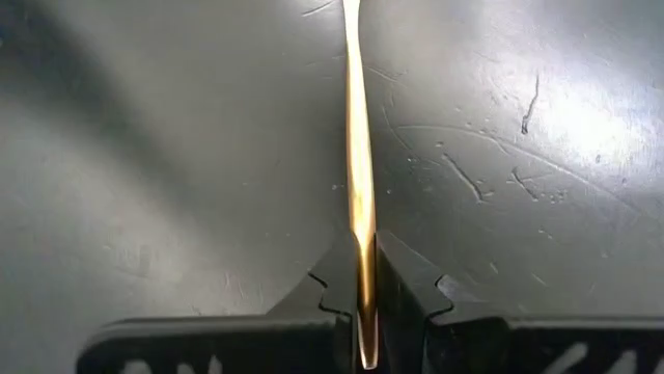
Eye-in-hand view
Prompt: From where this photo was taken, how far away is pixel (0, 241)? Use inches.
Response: 4.6 in

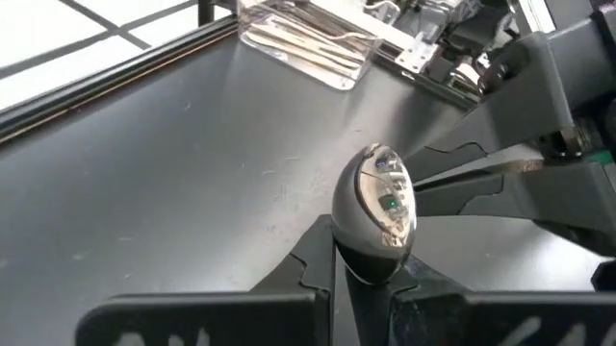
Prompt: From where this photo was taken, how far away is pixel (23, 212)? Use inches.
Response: 11.6 in

